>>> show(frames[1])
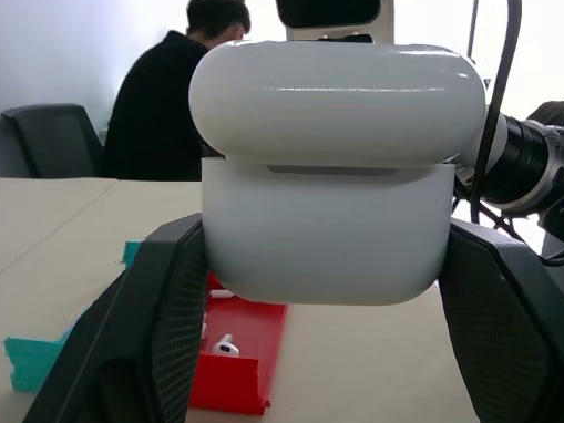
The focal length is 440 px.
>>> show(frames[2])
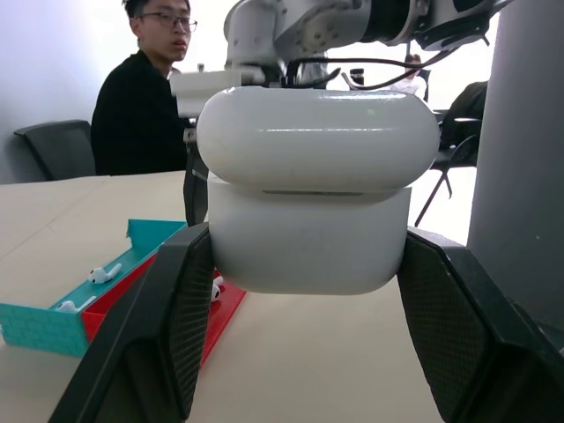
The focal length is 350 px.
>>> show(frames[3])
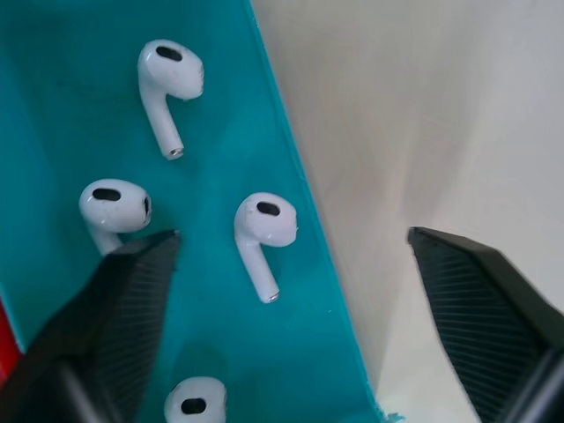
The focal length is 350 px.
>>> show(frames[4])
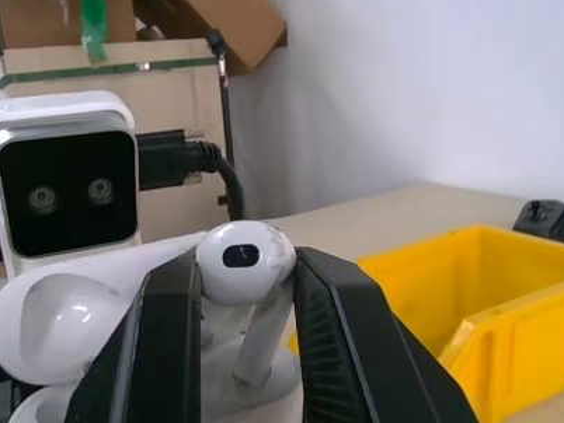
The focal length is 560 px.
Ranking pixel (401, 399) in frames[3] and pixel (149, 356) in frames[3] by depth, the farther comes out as pixel (401, 399) in frames[3].
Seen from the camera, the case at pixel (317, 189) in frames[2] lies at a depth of 0.077 m.
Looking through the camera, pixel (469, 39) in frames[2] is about 0.279 m away.
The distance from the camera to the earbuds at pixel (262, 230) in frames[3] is 0.107 m.
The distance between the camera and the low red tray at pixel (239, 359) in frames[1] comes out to 0.238 m.
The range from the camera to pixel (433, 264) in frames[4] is 0.446 m.
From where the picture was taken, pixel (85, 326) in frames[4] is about 0.127 m away.
